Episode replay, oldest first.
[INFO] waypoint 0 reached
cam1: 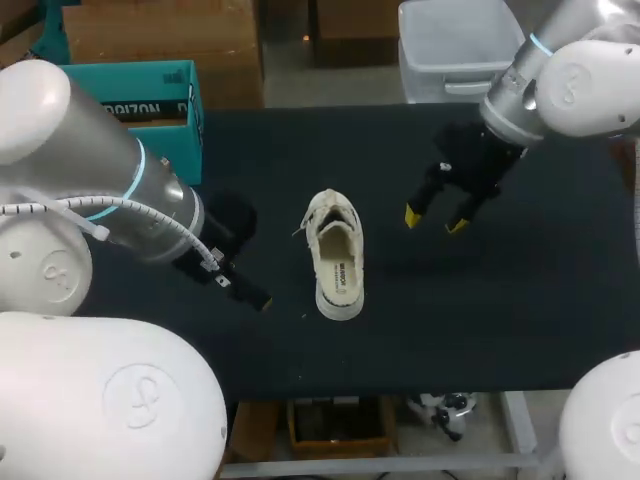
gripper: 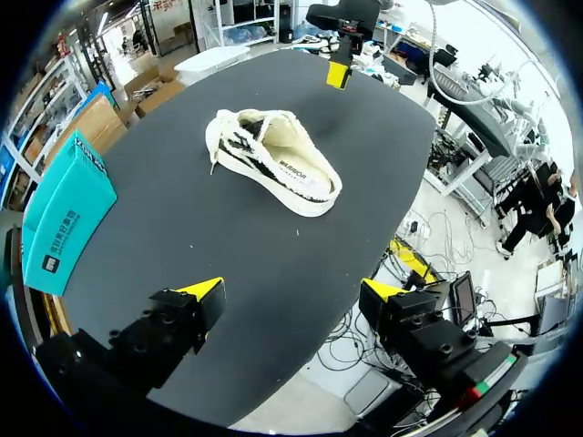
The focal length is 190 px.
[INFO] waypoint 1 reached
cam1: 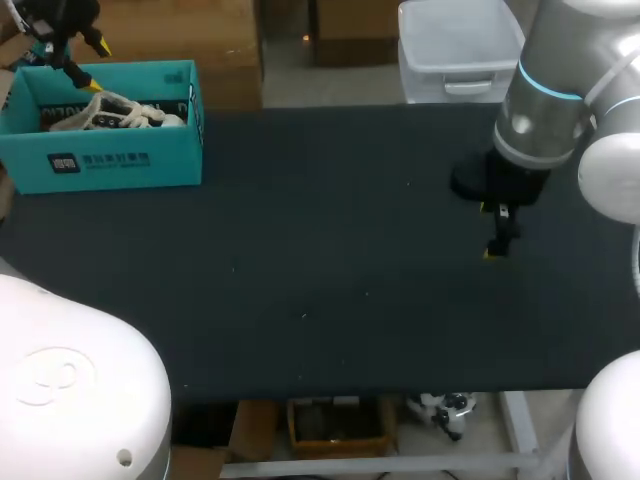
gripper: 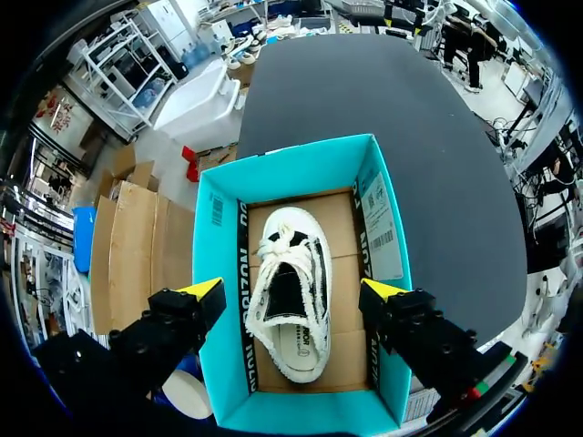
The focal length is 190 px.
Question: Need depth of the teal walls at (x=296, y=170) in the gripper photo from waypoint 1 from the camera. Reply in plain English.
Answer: Close to 25.1 centimetres.

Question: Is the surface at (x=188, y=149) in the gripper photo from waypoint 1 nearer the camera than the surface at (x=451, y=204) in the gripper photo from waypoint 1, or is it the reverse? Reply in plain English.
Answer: The surface at (x=451, y=204) in the gripper photo from waypoint 1 is closer to the camera.

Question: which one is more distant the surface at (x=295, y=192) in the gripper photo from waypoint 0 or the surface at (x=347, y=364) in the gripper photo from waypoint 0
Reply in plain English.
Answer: the surface at (x=347, y=364) in the gripper photo from waypoint 0

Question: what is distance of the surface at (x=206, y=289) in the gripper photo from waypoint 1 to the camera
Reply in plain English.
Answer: The camera is 9.6 centimetres from the surface at (x=206, y=289) in the gripper photo from waypoint 1.

